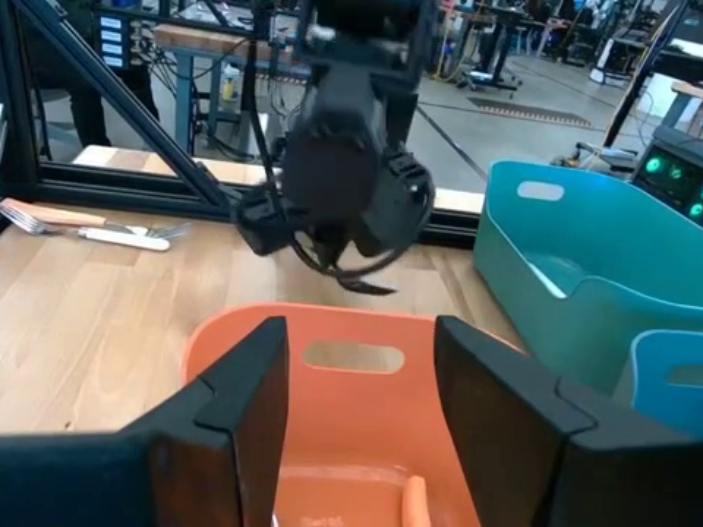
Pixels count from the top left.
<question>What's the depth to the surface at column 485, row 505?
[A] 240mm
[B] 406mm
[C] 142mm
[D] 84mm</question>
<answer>D</answer>
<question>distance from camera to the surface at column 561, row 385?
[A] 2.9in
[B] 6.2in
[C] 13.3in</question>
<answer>A</answer>
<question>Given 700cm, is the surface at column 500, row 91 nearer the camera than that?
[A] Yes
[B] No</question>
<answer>A</answer>
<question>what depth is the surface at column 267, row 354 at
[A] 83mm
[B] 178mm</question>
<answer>A</answer>
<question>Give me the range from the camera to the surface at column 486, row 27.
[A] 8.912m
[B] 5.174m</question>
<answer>B</answer>
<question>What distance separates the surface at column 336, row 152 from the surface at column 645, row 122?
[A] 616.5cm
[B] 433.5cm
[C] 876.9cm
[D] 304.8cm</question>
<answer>B</answer>
